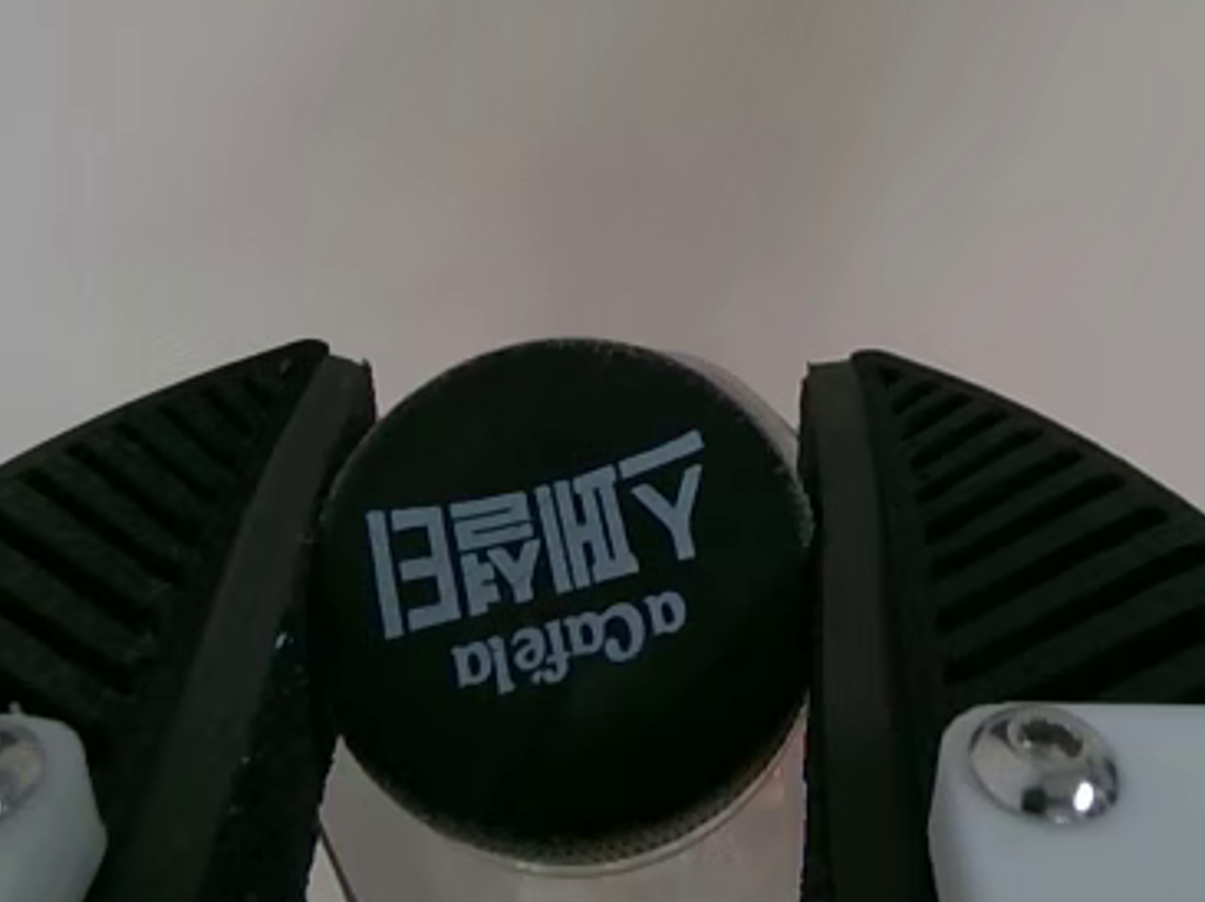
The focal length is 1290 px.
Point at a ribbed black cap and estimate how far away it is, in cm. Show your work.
Position in the image: (564, 544)
Edge pixels: (561, 340), (561, 857)
Size in the image = 857 − 340 = 517 px
Real size ≈ 4.0 cm
Distance = focal length × real size / size in the image = 1290 × 4.0 / 517 = 10.0 cm
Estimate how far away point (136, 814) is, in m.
0.073
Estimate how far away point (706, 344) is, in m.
0.337
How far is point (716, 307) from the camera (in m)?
0.342
